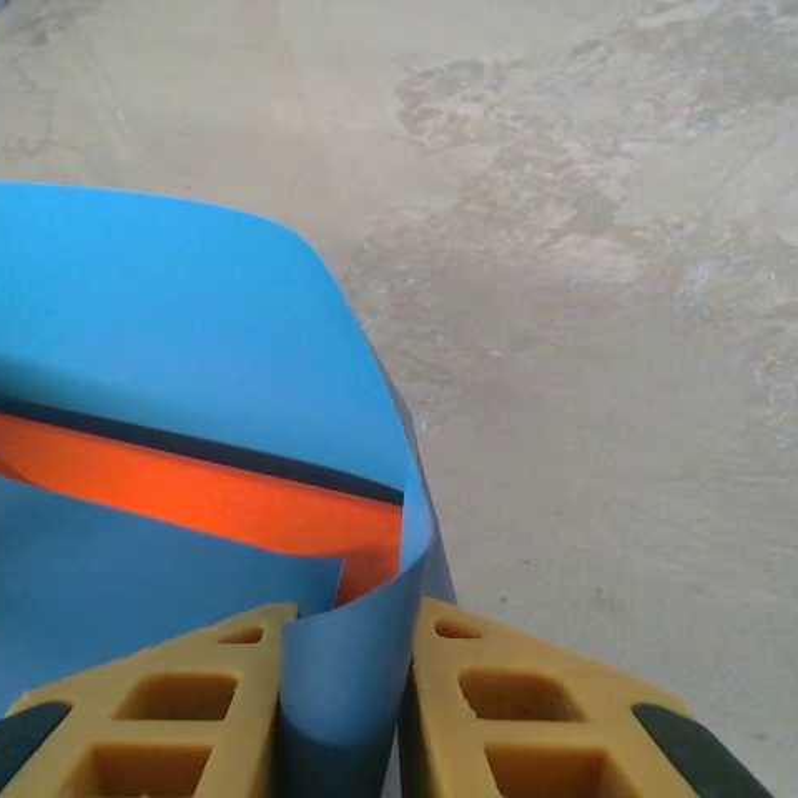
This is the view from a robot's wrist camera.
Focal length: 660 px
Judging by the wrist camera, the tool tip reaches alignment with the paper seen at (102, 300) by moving up.
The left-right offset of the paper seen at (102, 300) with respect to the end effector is 4 cm left.
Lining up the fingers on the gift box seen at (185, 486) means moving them 3 cm left and 0 cm up.
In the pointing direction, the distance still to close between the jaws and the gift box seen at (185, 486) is 3 cm.
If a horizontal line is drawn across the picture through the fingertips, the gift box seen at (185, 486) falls above it.
